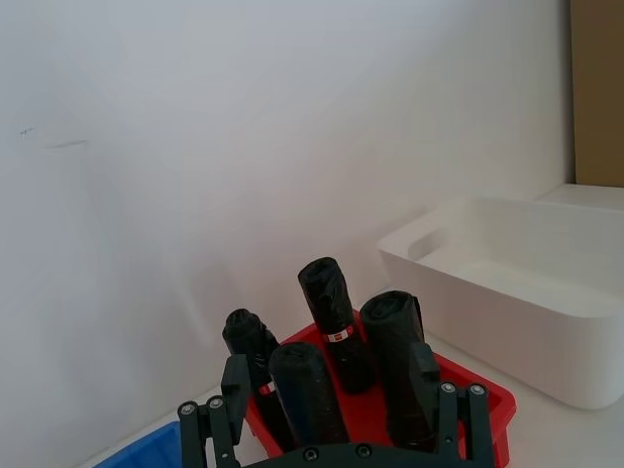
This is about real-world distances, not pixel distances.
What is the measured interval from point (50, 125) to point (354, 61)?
0.382 m

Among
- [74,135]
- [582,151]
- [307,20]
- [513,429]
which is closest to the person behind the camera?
[513,429]

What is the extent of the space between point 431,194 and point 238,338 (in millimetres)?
440

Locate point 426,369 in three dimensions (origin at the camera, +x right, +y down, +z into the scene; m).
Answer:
(0.048, 0.057, 0.167)

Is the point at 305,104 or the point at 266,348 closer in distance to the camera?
the point at 266,348

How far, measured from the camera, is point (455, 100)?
0.653 metres

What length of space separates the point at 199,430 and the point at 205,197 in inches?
14.41

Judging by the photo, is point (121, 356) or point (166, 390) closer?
point (121, 356)

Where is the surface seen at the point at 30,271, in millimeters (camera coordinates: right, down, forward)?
(-293, 39, 411)

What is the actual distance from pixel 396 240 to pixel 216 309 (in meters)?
0.261

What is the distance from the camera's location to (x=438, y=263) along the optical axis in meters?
0.593

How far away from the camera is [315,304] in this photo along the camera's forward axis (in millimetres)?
397

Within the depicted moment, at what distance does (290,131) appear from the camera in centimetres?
52.4

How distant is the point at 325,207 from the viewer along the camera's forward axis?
1.874 feet

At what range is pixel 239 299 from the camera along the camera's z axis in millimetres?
533

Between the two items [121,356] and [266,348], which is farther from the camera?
[121,356]

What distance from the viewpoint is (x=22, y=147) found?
1.279 feet

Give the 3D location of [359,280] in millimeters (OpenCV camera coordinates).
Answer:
(75, 74, 626)

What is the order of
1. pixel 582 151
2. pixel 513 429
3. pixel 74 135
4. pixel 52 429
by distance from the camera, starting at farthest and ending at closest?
pixel 582 151
pixel 52 429
pixel 74 135
pixel 513 429

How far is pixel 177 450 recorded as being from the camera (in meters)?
0.391

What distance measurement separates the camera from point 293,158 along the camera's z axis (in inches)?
21.02

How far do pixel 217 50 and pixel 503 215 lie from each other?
434 millimetres

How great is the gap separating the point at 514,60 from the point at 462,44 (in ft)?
0.439
